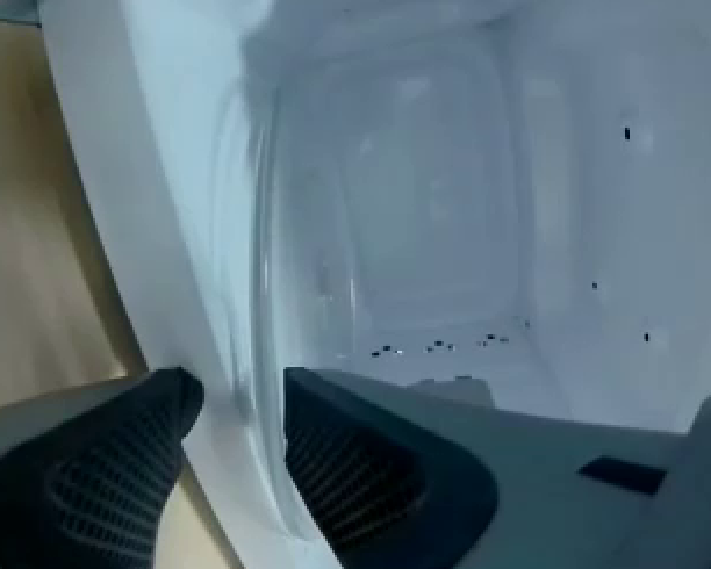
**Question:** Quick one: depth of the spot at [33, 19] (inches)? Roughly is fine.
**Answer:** ~2 in.

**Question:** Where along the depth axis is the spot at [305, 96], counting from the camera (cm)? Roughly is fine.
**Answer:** ~26 cm.

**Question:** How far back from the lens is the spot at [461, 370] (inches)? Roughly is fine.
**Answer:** ~13 in.

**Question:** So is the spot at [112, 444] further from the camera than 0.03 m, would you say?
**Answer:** Yes.

